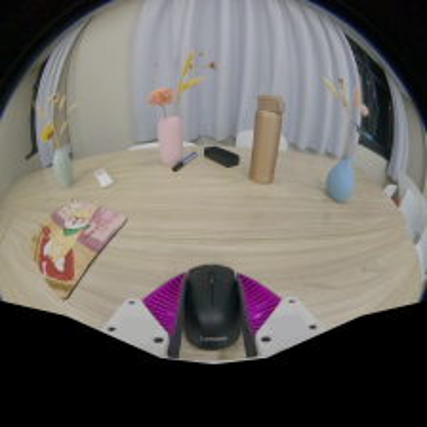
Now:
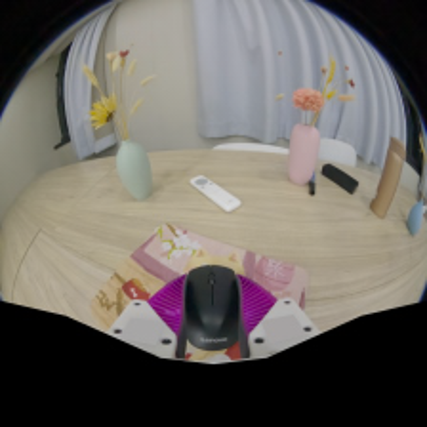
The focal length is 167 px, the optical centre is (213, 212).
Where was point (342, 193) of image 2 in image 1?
[216, 167]
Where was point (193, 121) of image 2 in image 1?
[128, 128]
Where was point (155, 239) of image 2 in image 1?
[63, 206]
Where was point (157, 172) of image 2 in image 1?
[82, 170]
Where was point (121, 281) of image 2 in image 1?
[42, 227]
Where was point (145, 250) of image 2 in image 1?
[57, 212]
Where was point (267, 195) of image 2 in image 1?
[137, 175]
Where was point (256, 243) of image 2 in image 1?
[107, 202]
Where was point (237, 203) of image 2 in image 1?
[111, 181]
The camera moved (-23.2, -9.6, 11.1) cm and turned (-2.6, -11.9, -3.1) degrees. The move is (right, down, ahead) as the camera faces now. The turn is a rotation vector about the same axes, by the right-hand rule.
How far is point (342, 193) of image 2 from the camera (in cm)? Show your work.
Match in image 1: (216, 167)
Lens distortion: too large to triangulate
Depth by eye ≈ 34.0 cm
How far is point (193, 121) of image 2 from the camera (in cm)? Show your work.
Match in image 1: (128, 128)
Lens distortion: too large to triangulate
Depth by eye ≈ 88.5 cm
